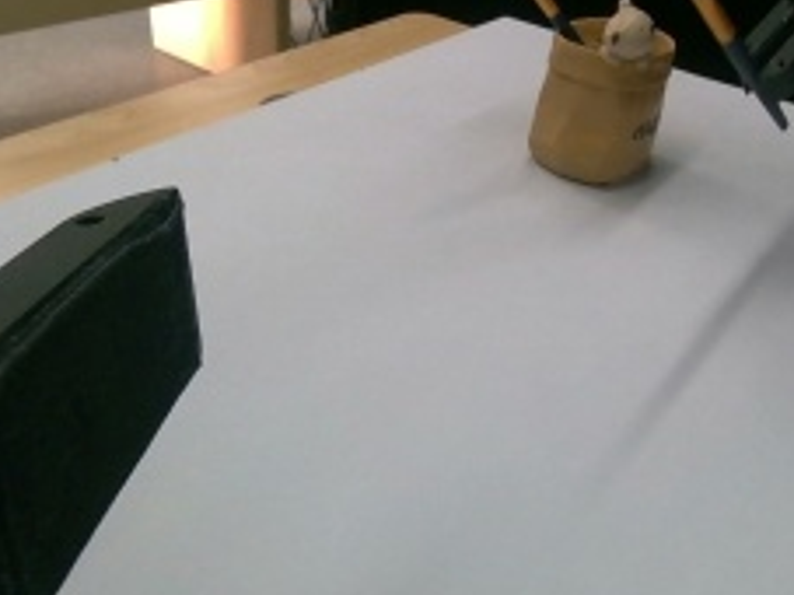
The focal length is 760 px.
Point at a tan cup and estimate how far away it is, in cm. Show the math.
Location: (596, 117)
Opposite edges: (545, 88), (660, 117)
Apparent size = √((660 - 545)² + (117 - 88)²) = 119 px
Real size ≈ 7.0 cm
Depth = focal length · real size / apparent size = 760 · 7.0 / 119 = 44.7 cm
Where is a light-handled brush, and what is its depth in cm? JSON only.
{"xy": [564, 26], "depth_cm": 43.9}
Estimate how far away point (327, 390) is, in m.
0.287
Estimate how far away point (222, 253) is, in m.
0.355
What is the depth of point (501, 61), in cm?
60.6
